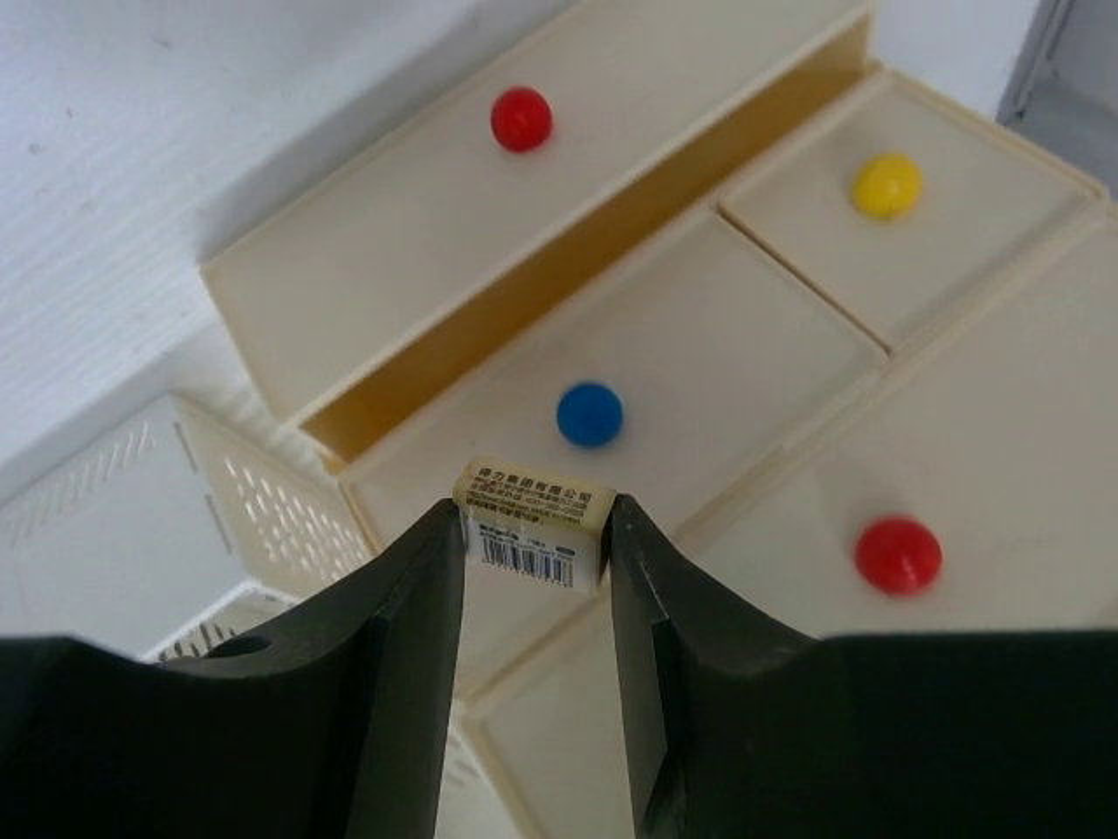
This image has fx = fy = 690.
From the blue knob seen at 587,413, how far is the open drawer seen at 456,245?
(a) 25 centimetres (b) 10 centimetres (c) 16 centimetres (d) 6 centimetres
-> (d)
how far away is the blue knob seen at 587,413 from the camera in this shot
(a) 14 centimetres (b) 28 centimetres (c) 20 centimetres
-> (c)
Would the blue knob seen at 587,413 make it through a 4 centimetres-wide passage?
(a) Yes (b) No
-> (a)
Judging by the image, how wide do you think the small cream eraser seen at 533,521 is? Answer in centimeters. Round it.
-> 3 centimetres
